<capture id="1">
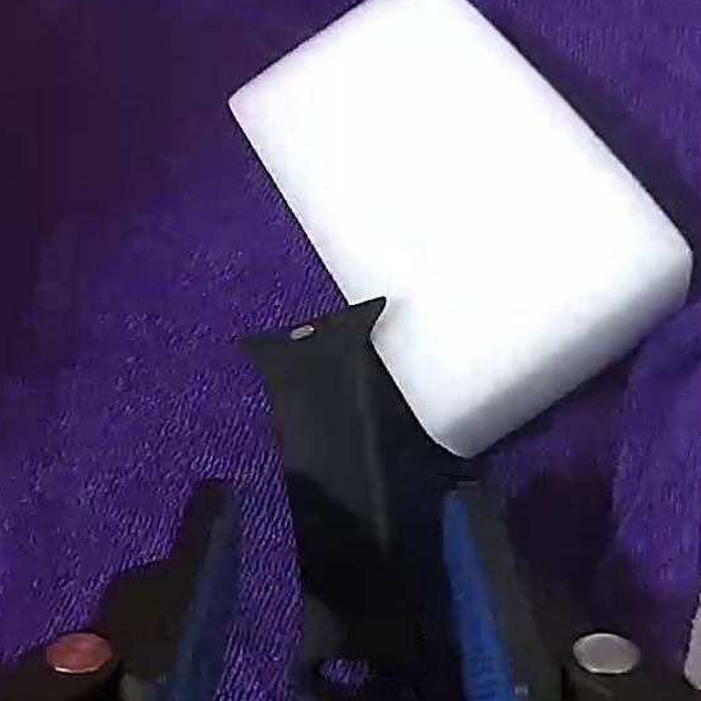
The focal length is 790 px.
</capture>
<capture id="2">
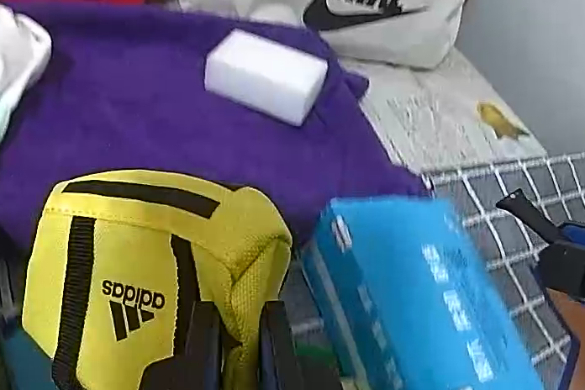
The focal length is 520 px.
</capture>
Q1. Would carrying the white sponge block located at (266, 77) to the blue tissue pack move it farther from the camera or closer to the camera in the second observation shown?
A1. Closer.

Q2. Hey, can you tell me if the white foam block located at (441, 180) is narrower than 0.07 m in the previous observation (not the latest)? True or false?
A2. True.

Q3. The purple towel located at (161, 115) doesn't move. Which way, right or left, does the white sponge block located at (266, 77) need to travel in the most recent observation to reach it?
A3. Left.

